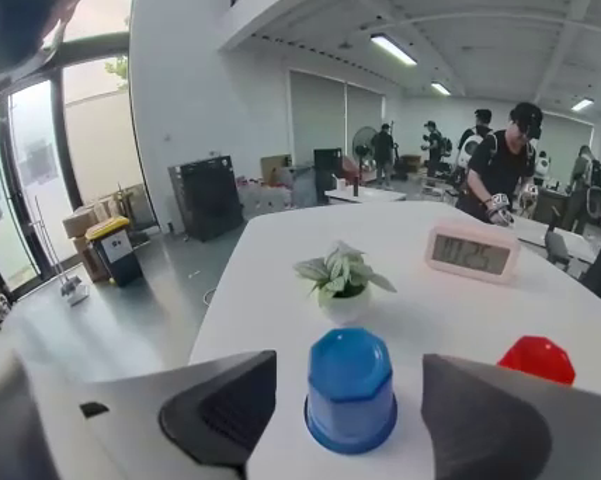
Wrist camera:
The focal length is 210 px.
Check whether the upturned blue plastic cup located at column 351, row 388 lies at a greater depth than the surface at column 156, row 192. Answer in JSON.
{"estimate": false}
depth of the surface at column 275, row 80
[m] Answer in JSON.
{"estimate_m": 3.111}
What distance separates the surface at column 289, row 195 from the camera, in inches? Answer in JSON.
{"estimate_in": 112.9}
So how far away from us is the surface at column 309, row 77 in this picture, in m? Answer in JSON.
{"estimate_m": 3.478}
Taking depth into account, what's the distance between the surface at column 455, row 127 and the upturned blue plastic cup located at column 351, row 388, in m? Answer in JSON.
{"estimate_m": 5.918}
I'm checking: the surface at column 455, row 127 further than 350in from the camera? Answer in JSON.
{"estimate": false}
